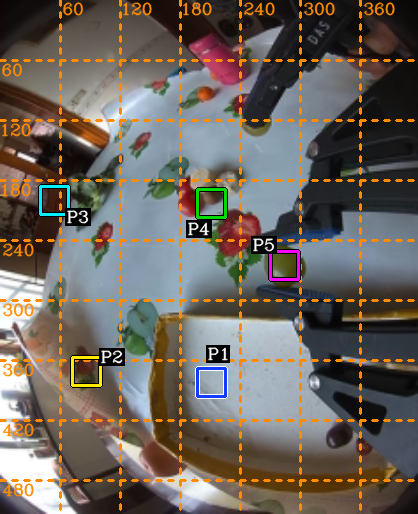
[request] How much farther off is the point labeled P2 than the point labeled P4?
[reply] roughly 4 cm
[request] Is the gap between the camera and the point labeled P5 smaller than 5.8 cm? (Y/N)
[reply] N
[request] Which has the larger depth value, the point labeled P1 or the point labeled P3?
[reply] the point labeled P3
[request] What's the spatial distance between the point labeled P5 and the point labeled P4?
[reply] roughly 16 cm
